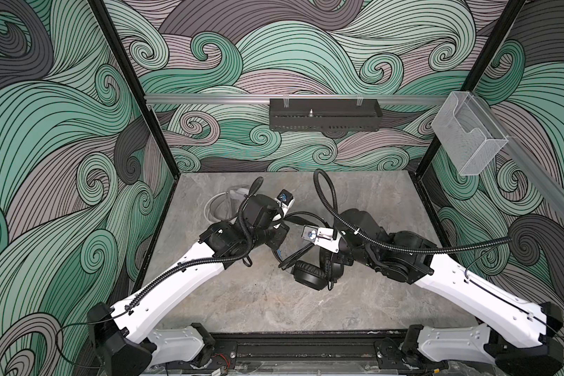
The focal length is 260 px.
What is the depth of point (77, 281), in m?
0.694
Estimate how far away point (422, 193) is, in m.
1.234
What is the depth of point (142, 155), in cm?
100.9
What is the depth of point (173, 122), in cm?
107.8
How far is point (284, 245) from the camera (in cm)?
99.0
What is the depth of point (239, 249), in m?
0.494
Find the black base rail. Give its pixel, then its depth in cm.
(233, 351), 75.0 cm
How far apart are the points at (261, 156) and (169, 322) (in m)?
0.754
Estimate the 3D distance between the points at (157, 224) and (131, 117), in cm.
44.5
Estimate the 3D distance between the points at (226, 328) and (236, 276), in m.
0.171
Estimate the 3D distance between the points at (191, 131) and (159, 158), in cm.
19.0
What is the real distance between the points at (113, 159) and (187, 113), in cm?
34.0
